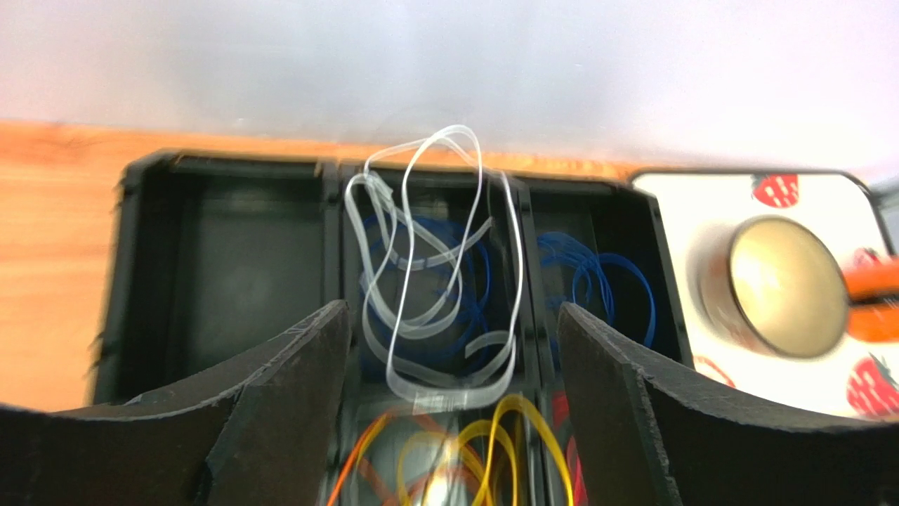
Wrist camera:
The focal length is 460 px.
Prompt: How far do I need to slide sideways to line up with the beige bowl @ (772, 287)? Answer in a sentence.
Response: The left-right offset of the beige bowl @ (772, 287) with respect to the end effector is 30.2 cm to the right.

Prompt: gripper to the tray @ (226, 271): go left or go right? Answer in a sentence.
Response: To center on the tray @ (226, 271), the arm must translate left.

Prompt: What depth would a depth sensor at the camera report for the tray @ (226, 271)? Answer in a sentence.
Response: The tray @ (226, 271) appears at a camera distance of 33.1 cm.

